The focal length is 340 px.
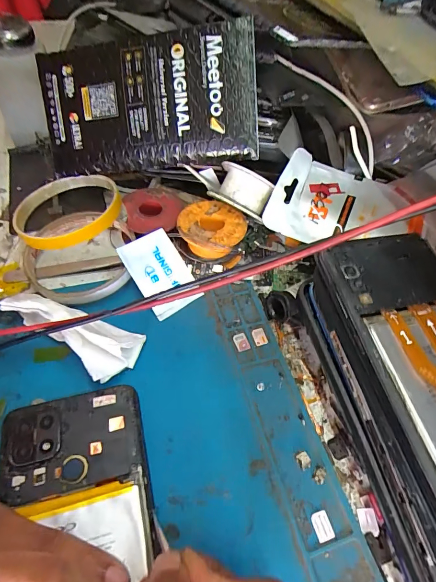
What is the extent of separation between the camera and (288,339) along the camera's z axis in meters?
0.242

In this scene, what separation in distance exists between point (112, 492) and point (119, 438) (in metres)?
0.026

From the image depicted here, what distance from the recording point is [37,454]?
179mm

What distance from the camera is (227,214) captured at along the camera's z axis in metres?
0.271

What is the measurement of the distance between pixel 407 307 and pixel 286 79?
9.42 inches

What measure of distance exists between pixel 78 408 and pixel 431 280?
21.3 centimetres

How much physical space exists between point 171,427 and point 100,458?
4.1 centimetres

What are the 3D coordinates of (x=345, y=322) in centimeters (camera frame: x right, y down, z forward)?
(6.5, 1.6, 17.3)

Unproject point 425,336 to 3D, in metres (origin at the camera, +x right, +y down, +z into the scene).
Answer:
(0.103, 0.023, 0.168)

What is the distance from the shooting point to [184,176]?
0.306 meters

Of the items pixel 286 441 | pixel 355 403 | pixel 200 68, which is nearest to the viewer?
pixel 355 403

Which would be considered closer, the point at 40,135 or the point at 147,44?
the point at 147,44

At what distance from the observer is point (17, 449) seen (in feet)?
0.589

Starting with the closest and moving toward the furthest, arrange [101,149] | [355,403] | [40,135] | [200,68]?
[355,403] → [200,68] → [101,149] → [40,135]

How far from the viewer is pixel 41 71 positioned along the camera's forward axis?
0.903 feet

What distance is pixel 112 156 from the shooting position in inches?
11.13

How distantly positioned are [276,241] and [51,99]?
218mm

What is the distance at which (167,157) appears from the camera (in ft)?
0.897

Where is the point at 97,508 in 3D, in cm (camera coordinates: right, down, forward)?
(-6.1, 10.9, 16.9)

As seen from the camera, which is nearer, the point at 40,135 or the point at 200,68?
the point at 200,68

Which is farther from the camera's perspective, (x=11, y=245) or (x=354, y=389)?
(x=11, y=245)

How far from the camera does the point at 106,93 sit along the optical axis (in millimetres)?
266

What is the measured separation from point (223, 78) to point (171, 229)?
0.381ft
